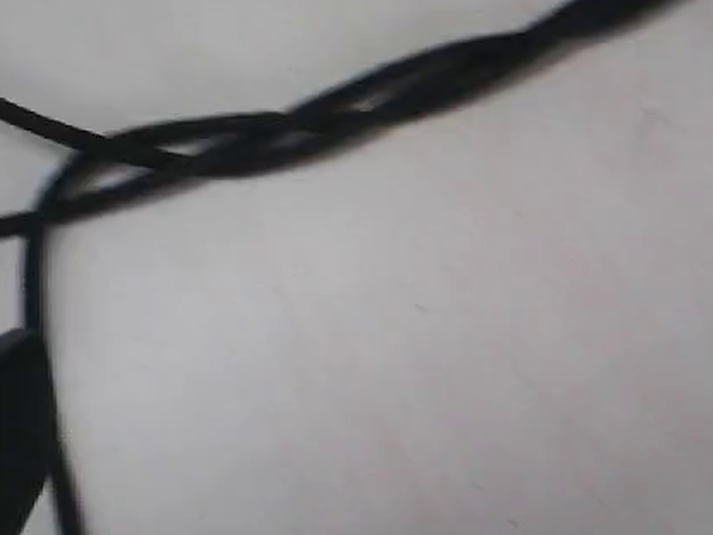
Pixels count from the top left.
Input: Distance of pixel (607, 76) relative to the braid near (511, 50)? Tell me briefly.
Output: They're about 1.6 inches apart.
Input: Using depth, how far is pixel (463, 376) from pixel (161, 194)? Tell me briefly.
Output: Close to 4.5 inches.
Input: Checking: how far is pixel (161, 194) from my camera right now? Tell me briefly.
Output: 11.0 inches or so.
